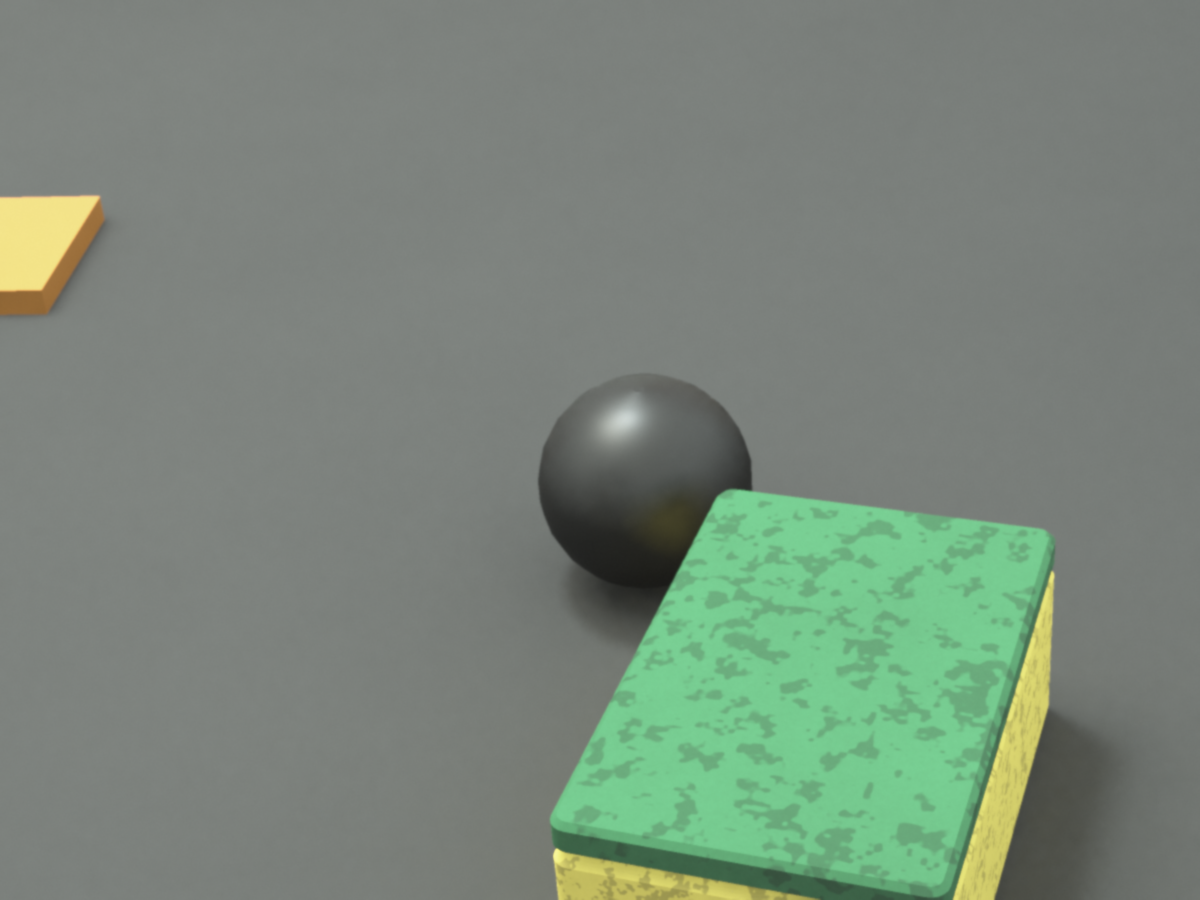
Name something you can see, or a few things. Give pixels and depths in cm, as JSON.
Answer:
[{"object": "ball", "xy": [638, 476], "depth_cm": 41.2}]

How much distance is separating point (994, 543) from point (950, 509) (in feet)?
0.24

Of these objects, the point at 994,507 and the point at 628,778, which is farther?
the point at 994,507

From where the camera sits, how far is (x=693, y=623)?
366 millimetres

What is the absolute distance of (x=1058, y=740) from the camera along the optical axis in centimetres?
39.2

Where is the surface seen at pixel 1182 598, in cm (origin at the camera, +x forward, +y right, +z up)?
(42.3, 10.6, -2.7)

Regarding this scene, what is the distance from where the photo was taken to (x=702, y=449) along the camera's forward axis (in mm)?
416

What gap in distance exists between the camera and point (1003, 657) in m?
0.35

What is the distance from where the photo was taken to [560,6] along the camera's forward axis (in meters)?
0.69

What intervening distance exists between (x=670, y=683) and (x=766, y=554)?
36 millimetres

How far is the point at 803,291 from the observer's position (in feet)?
1.74

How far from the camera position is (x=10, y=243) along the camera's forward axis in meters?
0.56

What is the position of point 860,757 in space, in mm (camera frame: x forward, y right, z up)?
(336, 38, -44)

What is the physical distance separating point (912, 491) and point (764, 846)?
0.15 m

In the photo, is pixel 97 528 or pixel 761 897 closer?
pixel 761 897

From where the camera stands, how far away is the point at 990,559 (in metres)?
0.37

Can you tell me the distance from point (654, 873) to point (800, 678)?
4.1 centimetres

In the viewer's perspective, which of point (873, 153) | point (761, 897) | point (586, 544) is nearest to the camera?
point (761, 897)
